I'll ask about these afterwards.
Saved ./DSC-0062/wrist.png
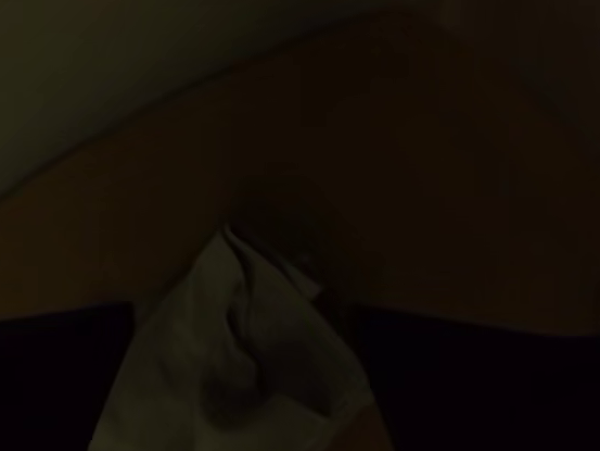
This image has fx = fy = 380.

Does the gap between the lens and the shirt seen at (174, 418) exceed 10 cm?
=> Yep.
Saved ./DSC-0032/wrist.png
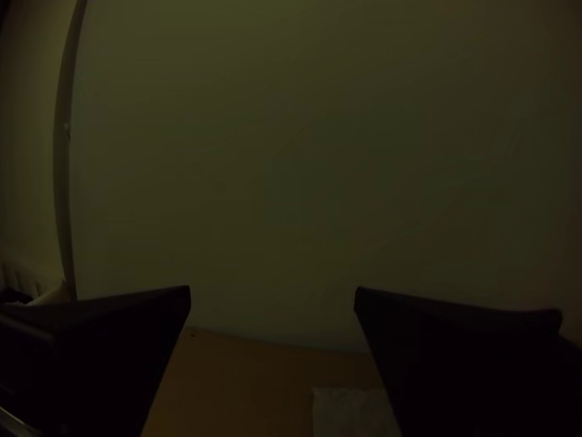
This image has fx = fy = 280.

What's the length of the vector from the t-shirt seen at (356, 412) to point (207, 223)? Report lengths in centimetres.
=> 43
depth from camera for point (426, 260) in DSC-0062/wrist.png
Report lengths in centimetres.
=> 40
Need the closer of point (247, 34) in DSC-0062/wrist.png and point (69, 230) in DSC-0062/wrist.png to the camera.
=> point (69, 230) in DSC-0062/wrist.png
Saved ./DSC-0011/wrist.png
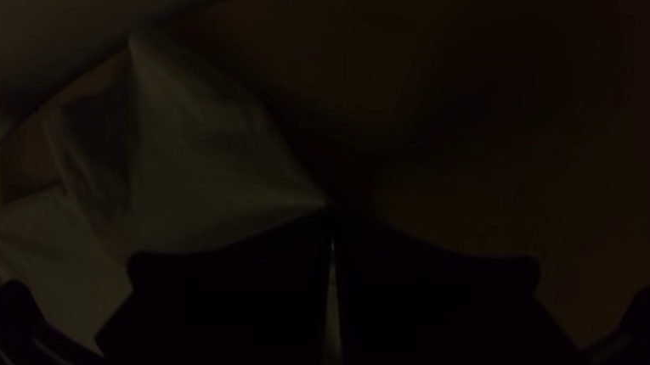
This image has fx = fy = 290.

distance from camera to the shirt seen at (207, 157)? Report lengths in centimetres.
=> 12
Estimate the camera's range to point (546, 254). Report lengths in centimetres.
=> 11
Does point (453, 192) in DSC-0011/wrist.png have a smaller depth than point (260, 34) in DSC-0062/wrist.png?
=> Yep.
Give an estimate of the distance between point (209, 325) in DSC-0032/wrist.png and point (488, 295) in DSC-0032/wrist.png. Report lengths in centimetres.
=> 64
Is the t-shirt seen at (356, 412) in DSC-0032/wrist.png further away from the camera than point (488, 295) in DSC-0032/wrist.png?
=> Nope.
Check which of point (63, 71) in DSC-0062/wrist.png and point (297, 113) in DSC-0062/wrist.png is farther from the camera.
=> point (297, 113) in DSC-0062/wrist.png
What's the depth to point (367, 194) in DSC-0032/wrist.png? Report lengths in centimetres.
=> 49
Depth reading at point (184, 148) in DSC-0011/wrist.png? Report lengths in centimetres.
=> 12
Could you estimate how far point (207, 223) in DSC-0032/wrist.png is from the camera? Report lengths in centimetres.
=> 52
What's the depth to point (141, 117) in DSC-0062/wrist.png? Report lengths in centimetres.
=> 45
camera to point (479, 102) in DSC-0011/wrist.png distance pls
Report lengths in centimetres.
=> 12
